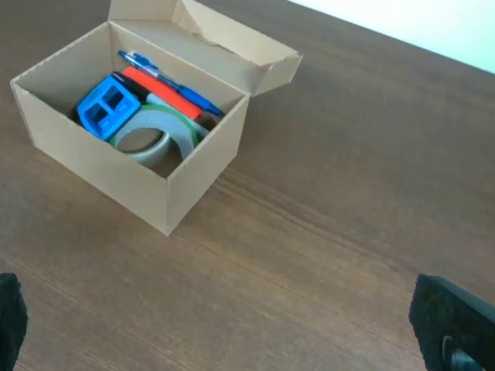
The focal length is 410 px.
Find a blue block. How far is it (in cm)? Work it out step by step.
Location: (109, 104)
Opposite edges: (86, 129), (126, 89)
Apparent size = sqrt((126 - 86)^2 + (129 - 89)^2) = 57 px
Physical size ≈ 5.6 cm
Distance = focal length * physical size / apparent size = 410 * 5.6 / 57 = 40.3 cm
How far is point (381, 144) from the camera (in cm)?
53.0
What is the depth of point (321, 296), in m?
0.39
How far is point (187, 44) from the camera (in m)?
0.51
